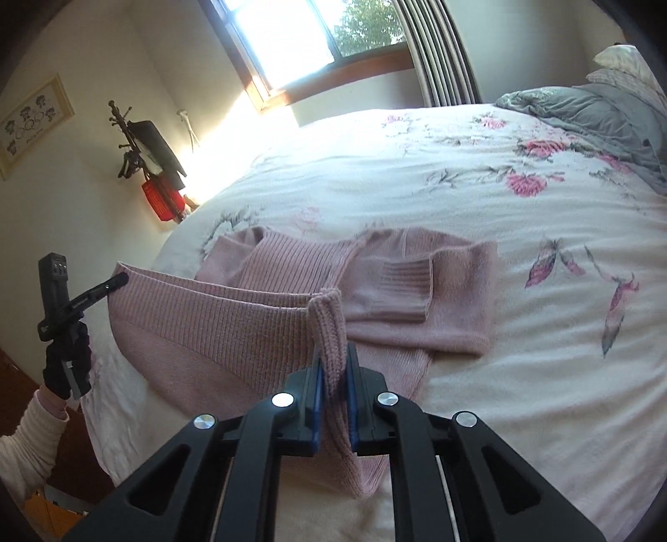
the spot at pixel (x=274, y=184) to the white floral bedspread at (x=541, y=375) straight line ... 716 mm.
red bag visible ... YES.
